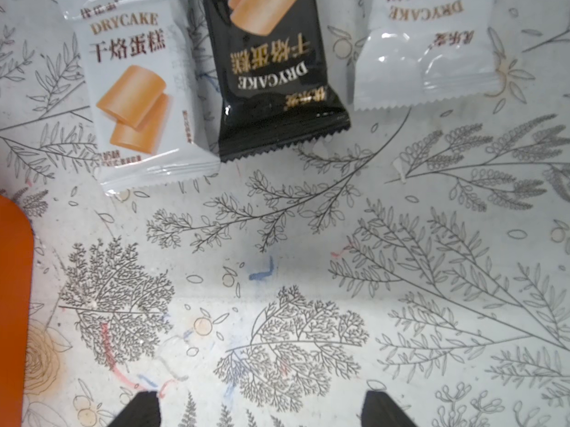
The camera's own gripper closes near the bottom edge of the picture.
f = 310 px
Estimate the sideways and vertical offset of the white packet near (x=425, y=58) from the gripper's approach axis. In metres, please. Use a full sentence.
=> To line the gripper up with the white packet near (x=425, y=58) in its own frame, it should move 0.063 m to the right and 0.090 m up.
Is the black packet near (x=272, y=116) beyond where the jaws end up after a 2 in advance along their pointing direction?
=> Yes.
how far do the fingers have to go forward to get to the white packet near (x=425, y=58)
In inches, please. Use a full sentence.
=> In the pointing direction, the distance still to close between the jaws and the white packet near (x=425, y=58) is 2.9 in.
